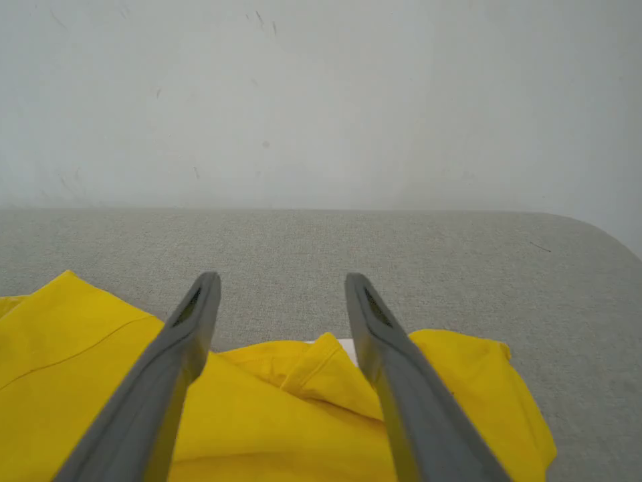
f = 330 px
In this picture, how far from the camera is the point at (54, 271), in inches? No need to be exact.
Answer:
13 inches
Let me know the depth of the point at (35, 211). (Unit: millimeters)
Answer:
464 millimeters
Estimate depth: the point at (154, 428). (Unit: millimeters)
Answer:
58 millimeters
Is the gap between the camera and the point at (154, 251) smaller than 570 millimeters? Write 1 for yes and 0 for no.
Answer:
1
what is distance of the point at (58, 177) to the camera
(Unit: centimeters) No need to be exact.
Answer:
57 centimeters
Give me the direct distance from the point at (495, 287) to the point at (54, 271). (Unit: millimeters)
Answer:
442 millimeters
